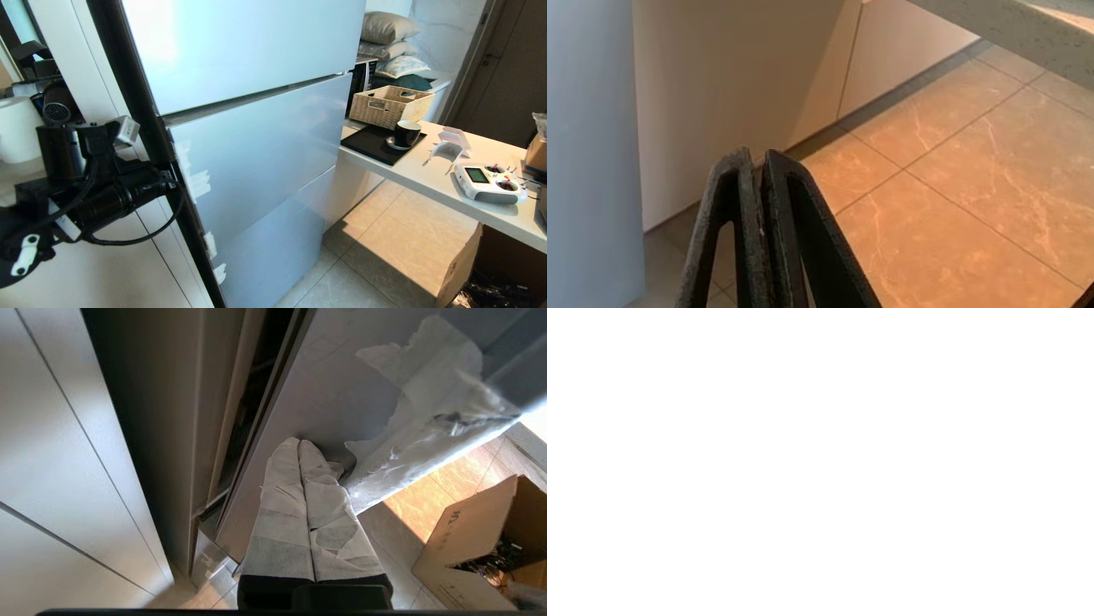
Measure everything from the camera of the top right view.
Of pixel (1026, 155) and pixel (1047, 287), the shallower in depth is pixel (1047, 287).
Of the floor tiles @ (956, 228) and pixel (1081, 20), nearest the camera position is pixel (1081, 20).
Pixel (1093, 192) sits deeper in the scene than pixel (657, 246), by 0.3 m.
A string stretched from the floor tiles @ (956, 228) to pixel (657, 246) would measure 0.7 m.
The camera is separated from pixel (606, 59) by 0.8 m.
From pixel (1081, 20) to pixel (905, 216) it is 1.0 m.
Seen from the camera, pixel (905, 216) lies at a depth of 1.5 m.
